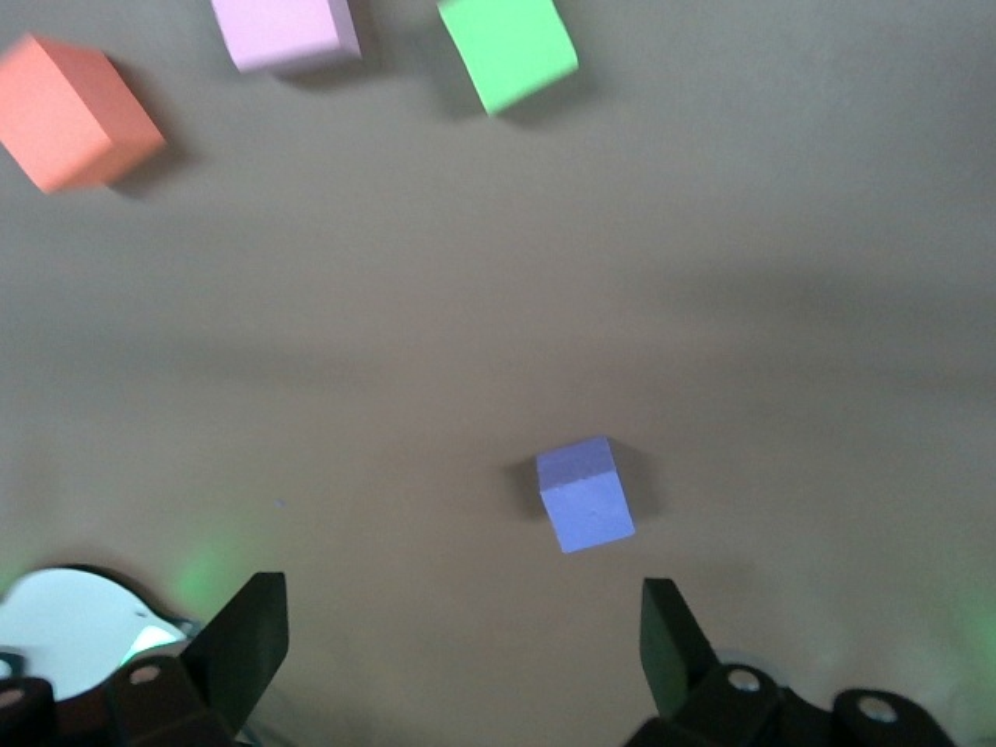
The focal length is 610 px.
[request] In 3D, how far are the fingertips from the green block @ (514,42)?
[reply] Approx. 30.7 centimetres.
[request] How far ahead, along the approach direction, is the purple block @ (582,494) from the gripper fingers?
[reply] Approx. 28.3 centimetres.
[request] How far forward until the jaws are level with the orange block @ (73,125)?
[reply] Approx. 21.0 centimetres.
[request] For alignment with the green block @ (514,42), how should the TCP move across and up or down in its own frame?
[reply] Right: 1.6 centimetres, up: 23.6 centimetres.
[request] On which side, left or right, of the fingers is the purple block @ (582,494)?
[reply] Right.
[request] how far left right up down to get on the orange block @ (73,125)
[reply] Left: 24.6 centimetres, up: 19.7 centimetres.
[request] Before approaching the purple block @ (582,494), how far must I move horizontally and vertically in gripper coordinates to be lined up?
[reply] Right: 6.9 centimetres, down: 4.8 centimetres.
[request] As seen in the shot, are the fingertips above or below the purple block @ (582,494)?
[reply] Below.
